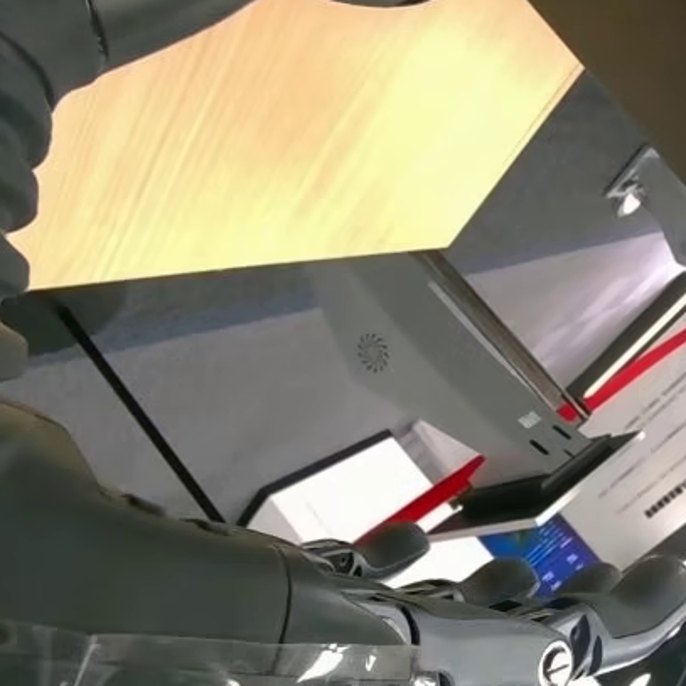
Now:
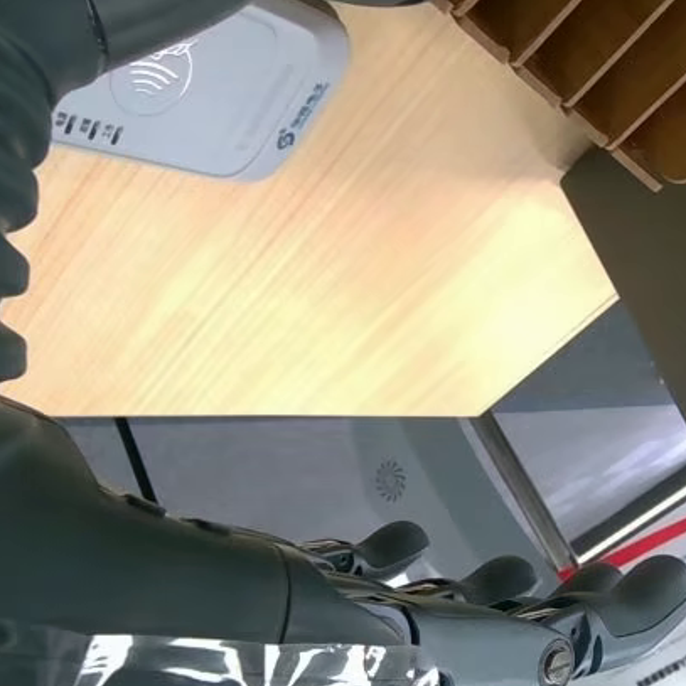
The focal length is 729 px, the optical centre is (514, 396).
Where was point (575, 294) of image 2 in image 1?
[519, 98]
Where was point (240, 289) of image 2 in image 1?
[179, 120]
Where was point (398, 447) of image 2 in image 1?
[374, 319]
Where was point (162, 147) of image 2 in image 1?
out of view
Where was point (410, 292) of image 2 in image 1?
[353, 106]
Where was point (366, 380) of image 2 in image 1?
[329, 216]
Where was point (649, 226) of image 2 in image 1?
out of view
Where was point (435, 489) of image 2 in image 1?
[419, 353]
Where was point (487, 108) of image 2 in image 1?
out of view
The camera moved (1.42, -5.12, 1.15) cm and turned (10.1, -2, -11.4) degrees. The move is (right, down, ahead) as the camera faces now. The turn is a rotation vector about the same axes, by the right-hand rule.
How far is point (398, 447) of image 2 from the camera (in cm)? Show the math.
In image 1: (374, 319)
Lens distortion: small
Corrected for the turn = (374, 319) rotated by (-10.1, 2, 11.4) degrees = (406, 424)
Shift in y = 424 − 447 = -23 px
Pixels from centre = 424 − 396 = 28 px
Depth = (focal length × move down − pixels from centre × move ahead) / shift = (729 × (-5.12) − 28 × 1.15) / (-23) = (-3732.48 − 32.2) / (-23) = -3764.68 / (-23) = 163.7 cm
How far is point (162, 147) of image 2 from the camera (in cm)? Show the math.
In image 1: out of view, so can't triangulate
Depth by eye ≈ 28.2 cm
